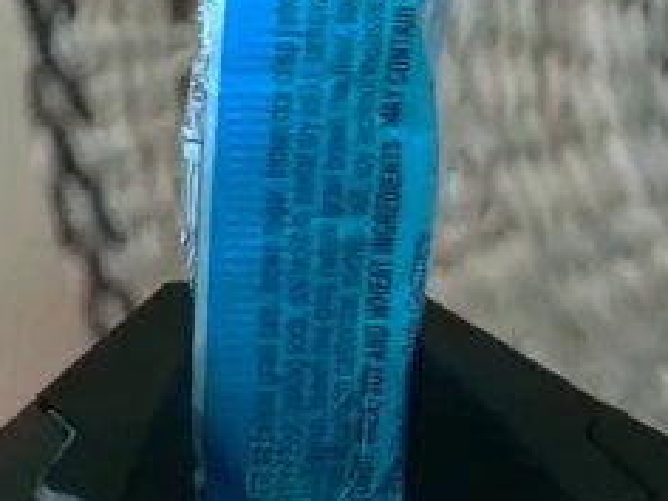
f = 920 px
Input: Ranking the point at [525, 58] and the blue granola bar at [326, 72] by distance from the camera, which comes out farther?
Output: The point at [525, 58] is the more distant one.
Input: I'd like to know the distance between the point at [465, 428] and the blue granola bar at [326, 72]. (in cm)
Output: ~3.4 centimeters
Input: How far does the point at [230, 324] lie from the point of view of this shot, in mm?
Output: Close to 88 millimeters.
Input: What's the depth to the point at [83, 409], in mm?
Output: Estimated at 72 millimeters.
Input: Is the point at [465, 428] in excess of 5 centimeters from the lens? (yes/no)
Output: Yes.
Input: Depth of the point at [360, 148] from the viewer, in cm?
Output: Somewhere near 8.8 centimeters.
